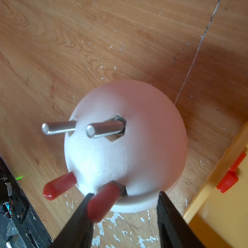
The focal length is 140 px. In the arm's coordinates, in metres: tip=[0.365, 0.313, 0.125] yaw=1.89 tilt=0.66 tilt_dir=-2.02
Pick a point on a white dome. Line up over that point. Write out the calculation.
White dome: at (125, 145)
Where the gripper would land: (127, 200)
Error right in the picture ≈ 0.000 m
Error up in the picture ≈ 0.036 m
Picture right, in the arm's axes = (cos(yaw), sin(yaw)) = (cos(1.89), sin(1.89)) = (-0.314, 0.949)
Picture up, in the arm's axes = (-sin(yaw), cos(yaw)) = (-0.949, -0.314)
Move = error right * picture right + error up * picture up = 0.000 * (-0.314, 0.949) + 0.036 * (-0.949, -0.314) = (-0.034, -0.011) m
Goal = tip + move = (0.365, 0.313) + (-0.034, -0.011) = (0.331, 0.302) m
Distance to move = sqrt((-0.034)^2 + (-0.011)^2) = 0.036 m
Lined up already (within 0.02 m)? 0.036 >= 0.02, so no
